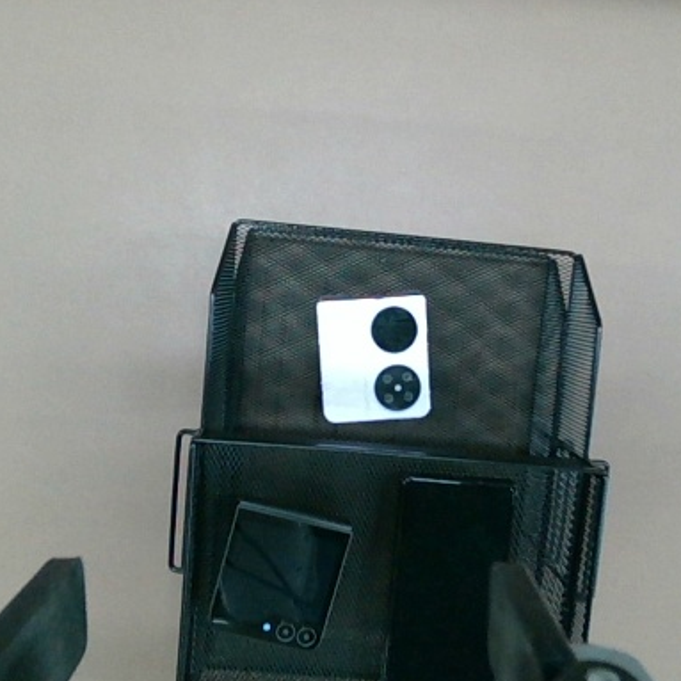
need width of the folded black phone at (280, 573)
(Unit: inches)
2.7 inches

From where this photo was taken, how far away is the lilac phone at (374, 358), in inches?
18.5 inches

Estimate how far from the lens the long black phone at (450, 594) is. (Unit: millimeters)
454 millimeters

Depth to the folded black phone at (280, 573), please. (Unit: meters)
0.420 meters

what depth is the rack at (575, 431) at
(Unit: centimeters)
45.5 centimeters

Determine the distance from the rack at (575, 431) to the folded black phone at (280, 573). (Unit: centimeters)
21.2 centimeters

